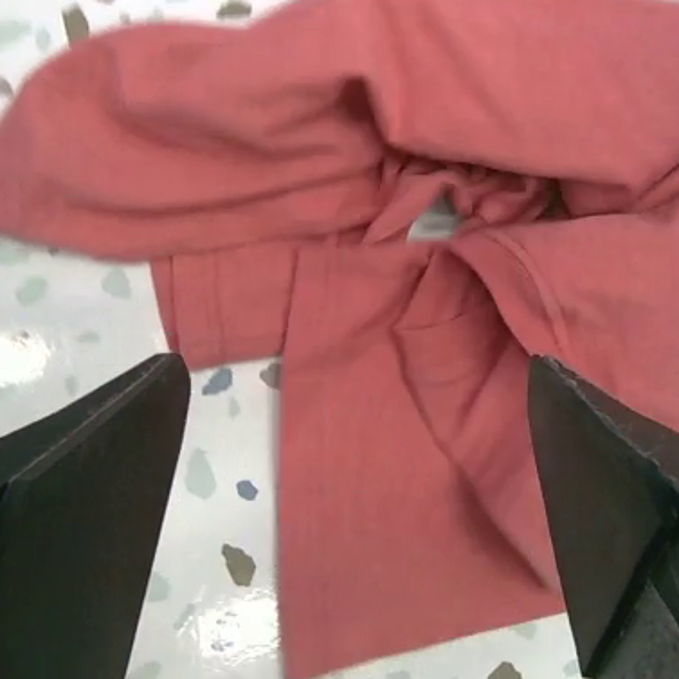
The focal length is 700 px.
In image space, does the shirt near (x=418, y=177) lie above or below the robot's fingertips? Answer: Above.
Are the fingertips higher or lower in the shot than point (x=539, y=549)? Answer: Higher.
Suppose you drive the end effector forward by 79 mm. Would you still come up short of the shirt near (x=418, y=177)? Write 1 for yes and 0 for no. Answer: 1
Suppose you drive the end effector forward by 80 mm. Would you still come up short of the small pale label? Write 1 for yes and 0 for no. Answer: 1
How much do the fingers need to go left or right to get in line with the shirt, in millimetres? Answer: 22 mm right.
